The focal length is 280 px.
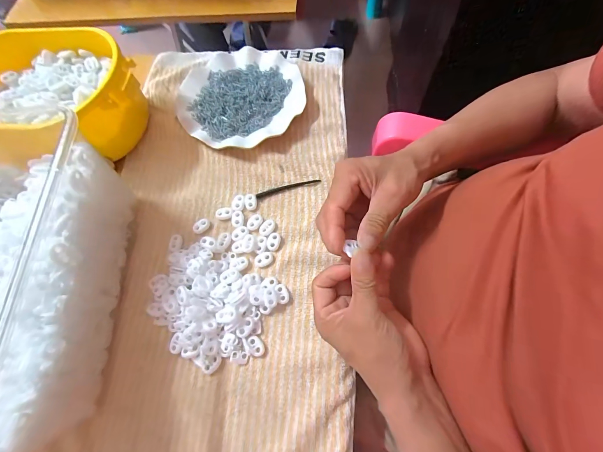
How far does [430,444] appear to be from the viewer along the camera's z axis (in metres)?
0.21

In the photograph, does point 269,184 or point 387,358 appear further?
point 269,184

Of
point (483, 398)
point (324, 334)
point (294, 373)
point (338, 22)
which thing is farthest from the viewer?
point (338, 22)

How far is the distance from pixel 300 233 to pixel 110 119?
27.0 cm

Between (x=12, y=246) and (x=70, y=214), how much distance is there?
72 mm

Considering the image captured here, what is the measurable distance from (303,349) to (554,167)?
10.82 inches

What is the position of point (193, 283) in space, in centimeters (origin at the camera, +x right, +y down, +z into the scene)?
(-12.3, 6.5, 32.2)

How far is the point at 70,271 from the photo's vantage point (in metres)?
0.26

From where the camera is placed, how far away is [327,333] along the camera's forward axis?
0.858ft

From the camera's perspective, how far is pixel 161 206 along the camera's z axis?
1.242 ft

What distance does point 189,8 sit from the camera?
54.0 centimetres

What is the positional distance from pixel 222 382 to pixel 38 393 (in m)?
0.15

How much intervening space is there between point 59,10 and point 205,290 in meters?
0.73

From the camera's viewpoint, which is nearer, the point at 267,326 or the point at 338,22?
the point at 267,326

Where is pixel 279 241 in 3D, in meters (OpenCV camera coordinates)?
(-0.027, 0.019, 0.340)

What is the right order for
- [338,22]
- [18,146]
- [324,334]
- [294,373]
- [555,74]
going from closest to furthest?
[324,334], [294,373], [555,74], [18,146], [338,22]

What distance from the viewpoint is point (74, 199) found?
266mm

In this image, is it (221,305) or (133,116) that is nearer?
(221,305)

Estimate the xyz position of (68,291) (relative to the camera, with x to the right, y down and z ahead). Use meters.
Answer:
(-0.210, 0.059, 0.255)

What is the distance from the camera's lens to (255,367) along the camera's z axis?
0.30m

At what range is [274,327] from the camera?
31.1cm

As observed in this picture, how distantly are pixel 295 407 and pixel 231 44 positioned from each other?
1.06 m

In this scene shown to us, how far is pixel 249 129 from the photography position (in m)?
0.40
